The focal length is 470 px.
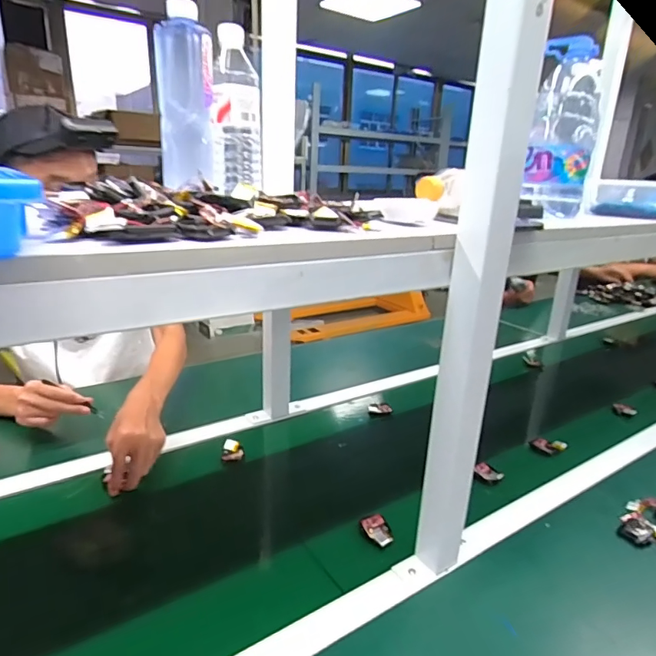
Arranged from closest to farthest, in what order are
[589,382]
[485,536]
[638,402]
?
[485,536]
[638,402]
[589,382]

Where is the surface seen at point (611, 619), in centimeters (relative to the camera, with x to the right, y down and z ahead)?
(32.0, 32.9, 52.9)

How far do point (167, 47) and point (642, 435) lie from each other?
1.058 meters

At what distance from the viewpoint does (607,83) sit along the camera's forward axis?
3.935 feet

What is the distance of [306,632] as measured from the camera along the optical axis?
19.84 inches

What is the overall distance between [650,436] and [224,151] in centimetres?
94.7

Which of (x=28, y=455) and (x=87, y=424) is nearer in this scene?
(x=28, y=455)

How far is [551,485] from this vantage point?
2.512ft

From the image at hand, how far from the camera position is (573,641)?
503 mm

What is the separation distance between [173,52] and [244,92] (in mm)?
109

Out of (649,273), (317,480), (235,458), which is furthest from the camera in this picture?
(649,273)

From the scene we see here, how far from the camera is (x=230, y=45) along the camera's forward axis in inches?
23.91

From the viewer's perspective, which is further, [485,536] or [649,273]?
[649,273]

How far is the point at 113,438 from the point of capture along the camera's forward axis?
2.254 feet

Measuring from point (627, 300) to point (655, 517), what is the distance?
3.953 feet

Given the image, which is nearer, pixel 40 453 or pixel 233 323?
pixel 40 453

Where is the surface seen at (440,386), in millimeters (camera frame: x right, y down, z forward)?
(125, 65, 521)

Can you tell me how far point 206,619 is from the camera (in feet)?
1.750

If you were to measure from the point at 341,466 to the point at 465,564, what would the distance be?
1.280 ft

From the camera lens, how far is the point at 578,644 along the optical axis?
19.73 inches

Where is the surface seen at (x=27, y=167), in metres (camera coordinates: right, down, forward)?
(-0.520, -0.278, 0.810)

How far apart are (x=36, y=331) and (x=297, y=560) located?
1.440 ft

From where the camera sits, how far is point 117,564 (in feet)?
3.682
